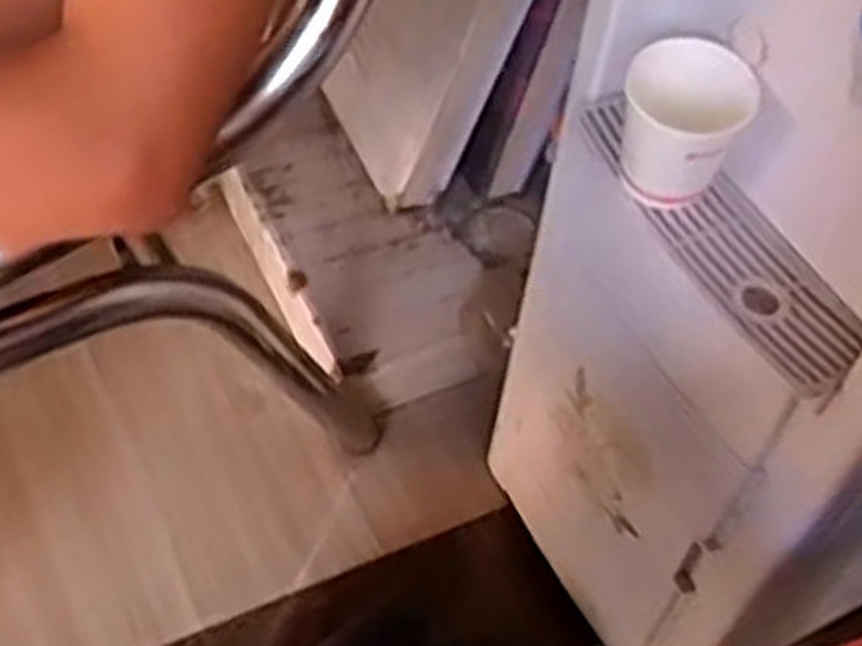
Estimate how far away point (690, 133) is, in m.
0.600
